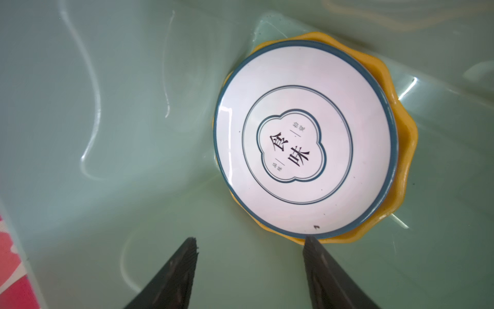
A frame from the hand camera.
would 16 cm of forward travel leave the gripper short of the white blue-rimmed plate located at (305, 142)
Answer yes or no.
no
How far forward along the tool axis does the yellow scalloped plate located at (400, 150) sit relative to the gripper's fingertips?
5 cm
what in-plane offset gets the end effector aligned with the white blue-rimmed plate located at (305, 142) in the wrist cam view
right by 6 cm and up by 2 cm
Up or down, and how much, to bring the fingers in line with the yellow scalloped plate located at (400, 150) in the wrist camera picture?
up by 3 cm
